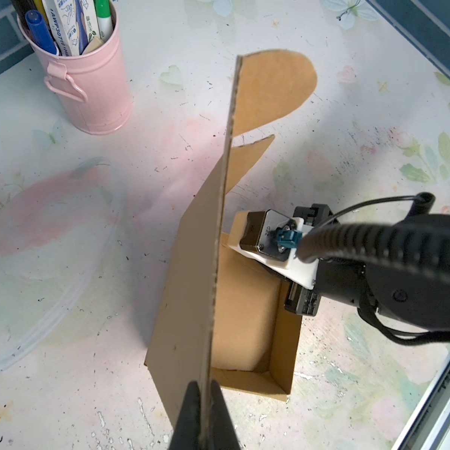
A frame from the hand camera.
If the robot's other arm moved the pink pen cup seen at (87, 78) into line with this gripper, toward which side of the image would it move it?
right
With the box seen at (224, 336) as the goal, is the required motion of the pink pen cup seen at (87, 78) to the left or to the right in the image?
right
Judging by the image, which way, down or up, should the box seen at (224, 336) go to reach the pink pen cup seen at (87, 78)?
up
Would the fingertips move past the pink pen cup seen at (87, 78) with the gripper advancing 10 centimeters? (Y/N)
N
